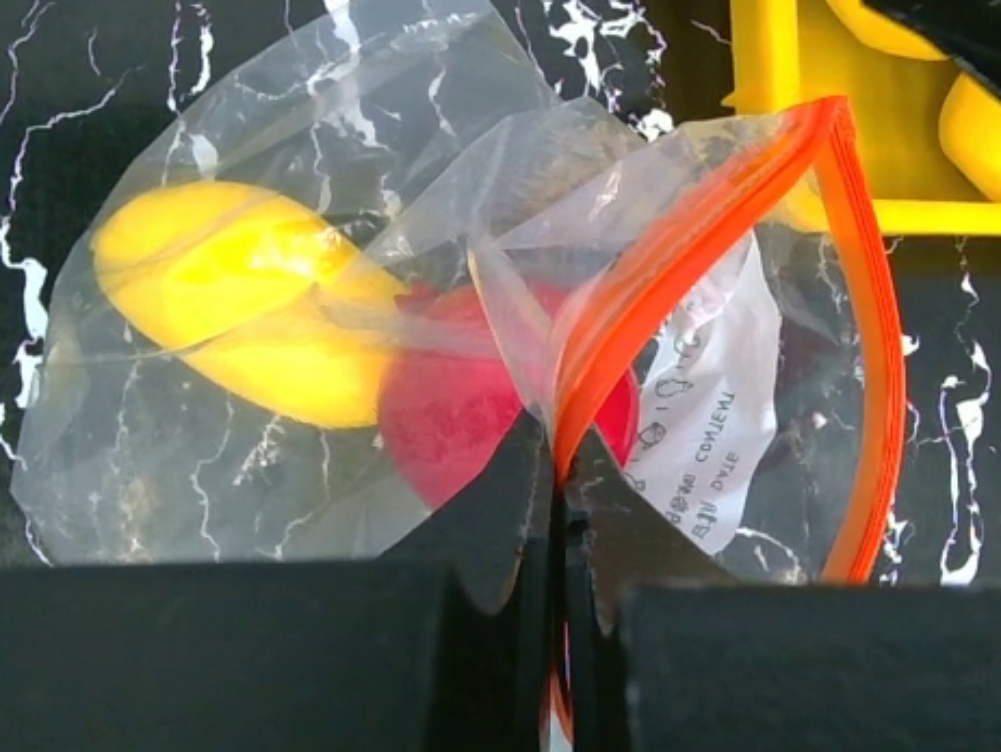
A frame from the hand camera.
How long is the yellow fruit near (x=219, y=267) at its longest point? -> 99 mm
Before I do anything, I need to know how wide the yellow fruit near (x=219, y=267) is. -> 63 mm
Along the viewing direction, how far away is the yellow fruit near (x=219, y=267)? -> 262 mm
